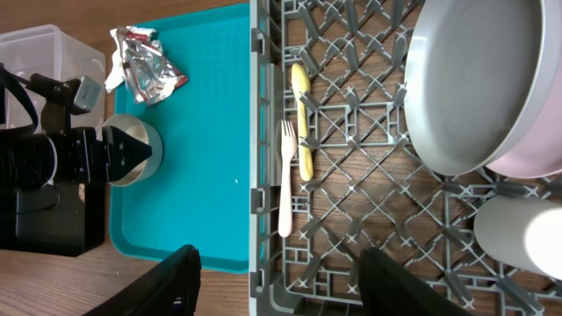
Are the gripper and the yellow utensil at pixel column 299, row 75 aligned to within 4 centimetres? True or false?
True
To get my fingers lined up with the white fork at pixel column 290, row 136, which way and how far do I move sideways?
Right 1.4 centimetres
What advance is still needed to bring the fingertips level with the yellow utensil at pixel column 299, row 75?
Approx. 31.7 centimetres
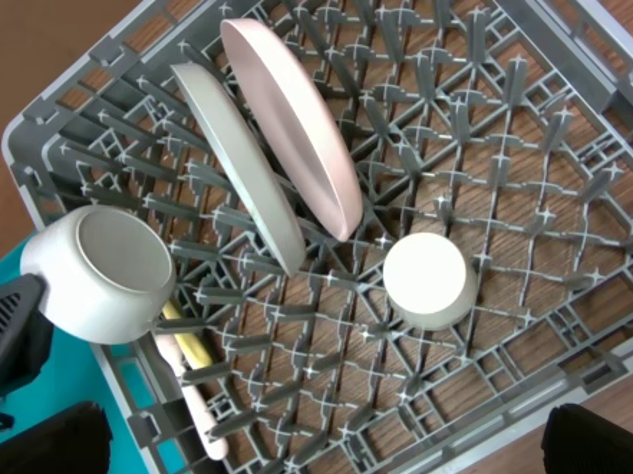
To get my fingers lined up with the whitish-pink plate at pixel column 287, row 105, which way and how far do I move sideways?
Left 2.4 centimetres
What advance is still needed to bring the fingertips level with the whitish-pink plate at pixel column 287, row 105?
Approx. 21.6 centimetres
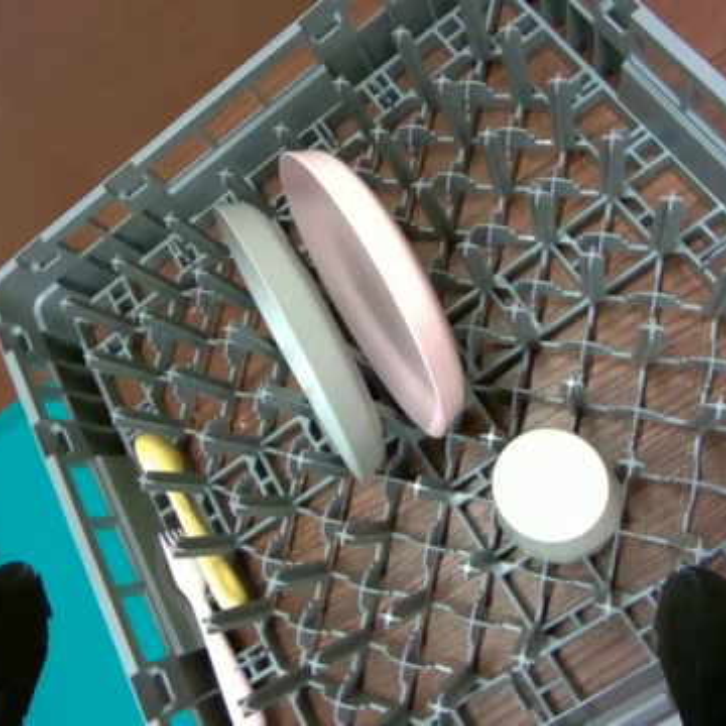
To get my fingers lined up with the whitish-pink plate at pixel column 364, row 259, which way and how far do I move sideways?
Right 0.4 centimetres
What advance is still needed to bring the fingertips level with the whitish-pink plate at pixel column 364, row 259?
Approx. 22.5 centimetres
